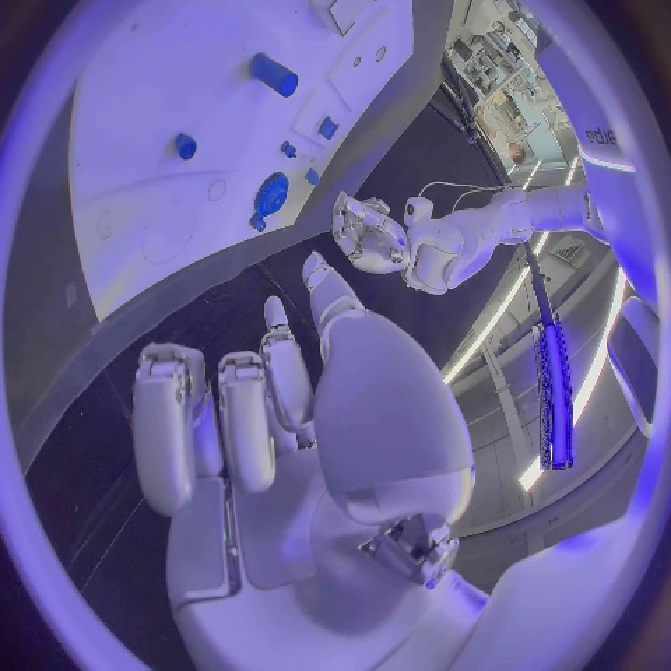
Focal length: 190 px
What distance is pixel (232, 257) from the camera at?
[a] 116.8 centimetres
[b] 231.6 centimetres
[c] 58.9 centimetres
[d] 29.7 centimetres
d
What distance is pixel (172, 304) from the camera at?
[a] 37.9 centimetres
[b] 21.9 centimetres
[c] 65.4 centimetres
b
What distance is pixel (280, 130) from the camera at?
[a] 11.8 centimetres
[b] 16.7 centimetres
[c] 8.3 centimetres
b
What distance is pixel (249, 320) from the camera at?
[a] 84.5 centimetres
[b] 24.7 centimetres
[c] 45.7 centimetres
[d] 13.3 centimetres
a
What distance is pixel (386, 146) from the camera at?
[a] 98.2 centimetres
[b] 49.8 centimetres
b
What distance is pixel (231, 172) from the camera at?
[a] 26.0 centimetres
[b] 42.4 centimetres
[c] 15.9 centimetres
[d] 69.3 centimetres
c
